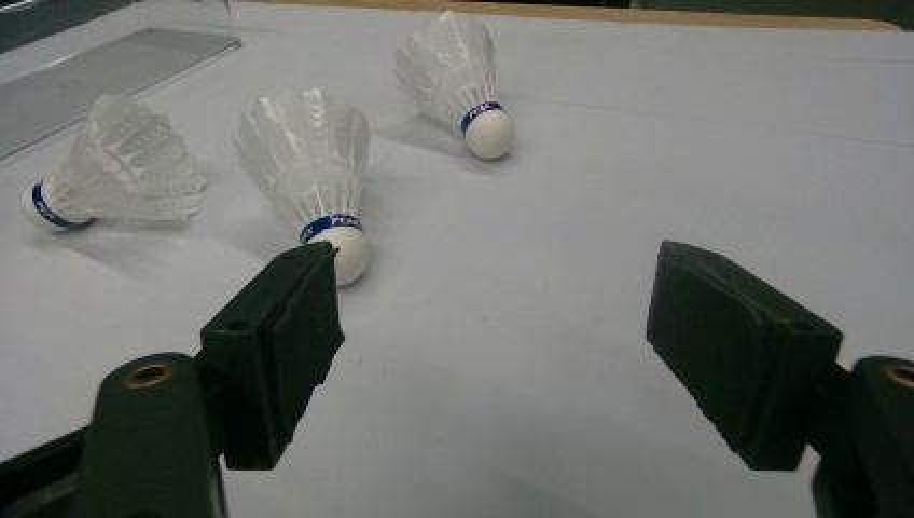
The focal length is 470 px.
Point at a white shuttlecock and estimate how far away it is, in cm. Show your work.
Position in the image: (302, 134)
Edge pixels: (280, 211), (367, 141)
Size in the image = sqrt((367 - 280)**2 + (211 - 141)**2) = 112 px
Real size ~ 5.1 cm
Depth = focal length * real size / size in the image = 470 * 5.1 / 112 = 21.4 cm
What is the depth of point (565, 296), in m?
0.18
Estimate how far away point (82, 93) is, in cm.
37.9
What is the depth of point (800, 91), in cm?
28.4
